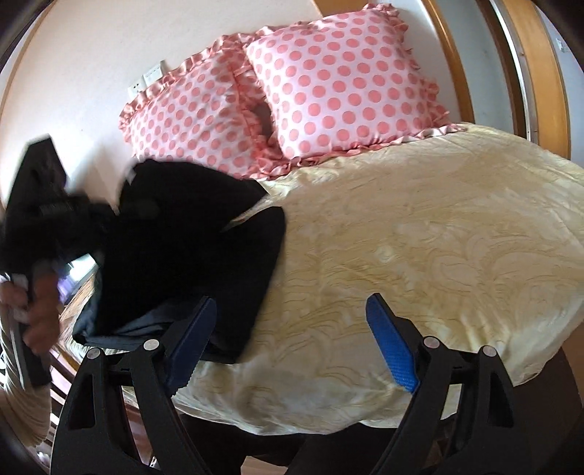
**Question:** Roughly how far is the point at (221, 59) from the point at (386, 265) in the actual scene?
1) 1330 mm
2) 633 mm
**Answer:** 2)

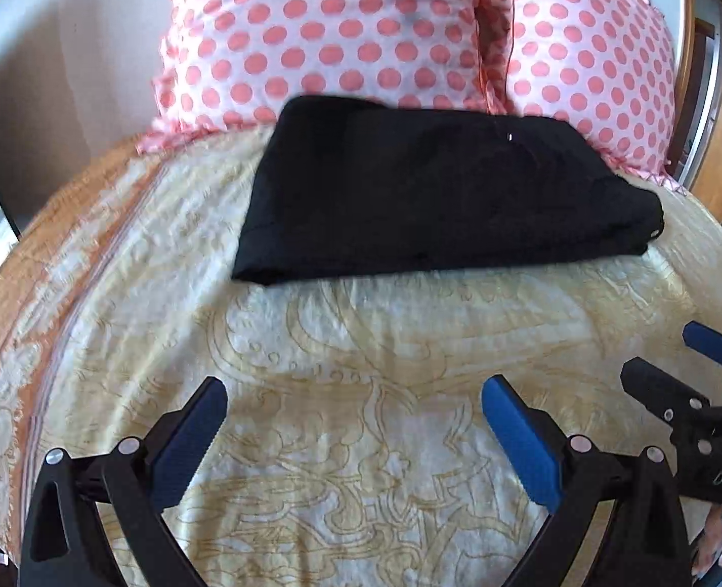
**Question:** Roughly how far is the point at (344, 152) from the point at (532, 229) in the actual scene?
1) 93 mm
2) 60 mm
3) 146 mm
**Answer:** 3)

